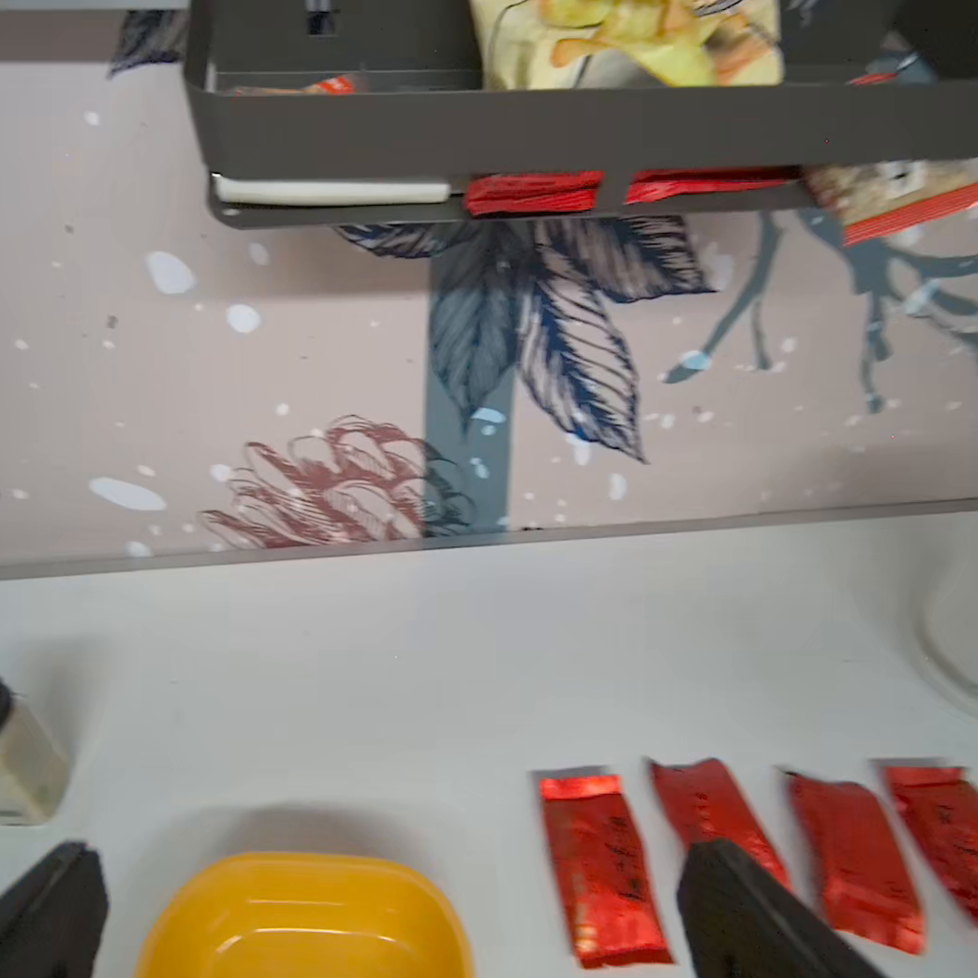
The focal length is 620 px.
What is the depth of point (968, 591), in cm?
45.4
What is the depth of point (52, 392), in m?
0.49
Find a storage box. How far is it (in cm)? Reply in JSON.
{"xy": [298, 968], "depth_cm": 34.6}
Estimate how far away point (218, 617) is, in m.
0.54
